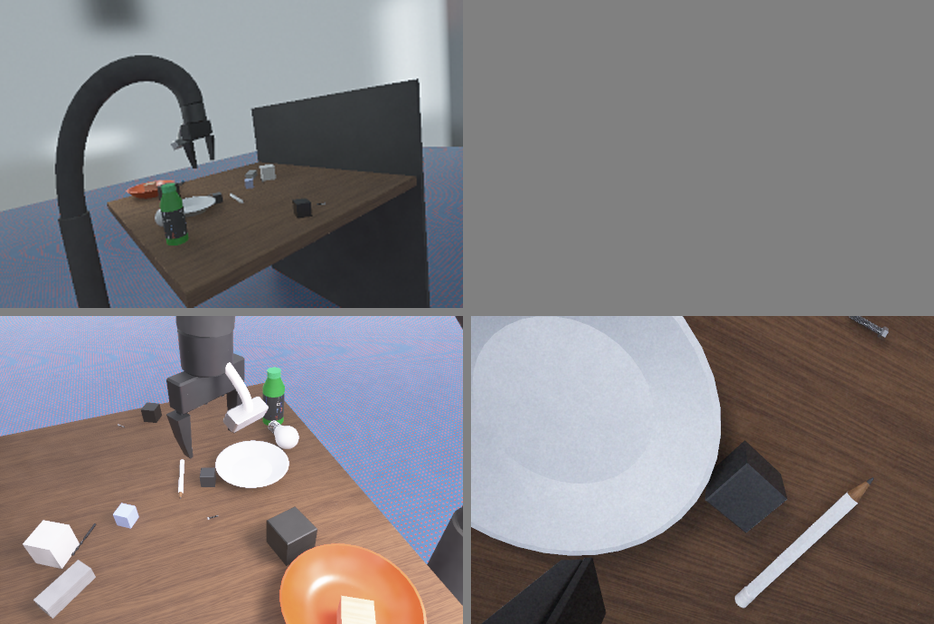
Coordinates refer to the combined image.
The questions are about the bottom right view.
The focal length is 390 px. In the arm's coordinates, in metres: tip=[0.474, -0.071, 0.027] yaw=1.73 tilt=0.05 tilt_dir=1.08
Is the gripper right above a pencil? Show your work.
Pencil: pixel (802, 544)
Where the gripper would land: (766, 402)
Error right in the image ≈ 0.019 m
Error up in the image ≈ -0.081 m
Image right, in the arm's axes = (cos(yaw), sin(yaw)) = (cos(1.73), sin(1.73)) = (-0.159, 0.987)
Image up, in the arm's axes = (-sin(yaw), cos(yaw)) = (-0.987, -0.159)
Move = error right × image right + error up × image up = 0.019 × (-0.159, 0.987) + (-0.081) × (-0.987, -0.159) = (0.077, 0.032) m
Target = tip + move = (0.474, -0.071) + (0.077, 0.032) = (0.551, -0.039) m
Length of the move = √(0.077² + 0.032²) = 0.083 m
Lined up (within 0.02 m)? 0.083 ≥ 0.02, so no
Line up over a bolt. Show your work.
Bolt: pixel (869, 325)
Where the gripper would land: (766, 402)
Error right in the image ≈ 0.045 m
Error up in the image ≈ 0.035 m
Image right, in the arm's axes = (cos(yaw), sin(yaw)) = (cos(1.73), sin(1.73)) = (-0.159, 0.987)
Image up, in the arm's axes = (-sin(yaw), cos(yaw)) = (-0.987, -0.159)
Move = error right × image right + error up × image up = 0.045 × (-0.159, 0.987) + 0.035 × (-0.987, -0.159) = (-0.042, 0.039) m
Target = tip + move = (0.474, -0.071) + (-0.042, 0.039) = (0.432, -0.032) m
Length of the move = √((-0.042)² + 0.039²) = 0.057 m
Lined up before moving (within 0.02 m)? 0.057 ≥ 0.02, so no
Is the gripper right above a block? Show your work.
Block: pixel (746, 487)
Where the gripper would land: (766, 402)
Error right in the image ≈ -0.012 m
Error up in the image ≈ -0.031 m
Image right, in the arm's axes = (cos(yaw), sin(yaw)) = (cos(1.73), sin(1.73)) = (-0.159, 0.987)
Image up, in the arm's axes = (-sin(yaw), cos(yaw)) = (-0.987, -0.159)
Move = error right × image right + error up × image up = -0.012 × (-0.159, 0.987) + (-0.031) × (-0.987, -0.159) = (0.033, -0.007) m
Target = tip + move = (0.474, -0.071) + (0.033, -0.007) = (0.507, -0.078) m
Length of the move = √(0.033² + (-0.007)²) = 0.034 m
Lined up (within 0.02 m)? 0.034 ≥ 0.02, so no
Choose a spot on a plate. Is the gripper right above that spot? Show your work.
Plate: pixel (584, 406)
Where the gripper would land: (766, 402)
Error right in the image ≈ -0.087 m
Error up in the image ≈ 0.003 m
Image right, in the arm's axes = (cos(yaw), sin(yaw)) = (cos(1.73), sin(1.73)) = (-0.159, 0.987)
Image up, in the arm's axes = (-sin(yaw), cos(yaw)) = (-0.987, -0.159)
Move = error right × image right + error up × image up = -0.087 × (-0.159, 0.987) + 0.003 × (-0.987, -0.159) = (0.011, -0.086) m
Target = tip + move = (0.474, -0.071) + (0.011, -0.086) = (0.485, -0.157) m
Length of the move = √(0.011² + (-0.086)²) = 0.087 m
Lined up (within 0.02 m)? 0.087 ≥ 0.02, so no
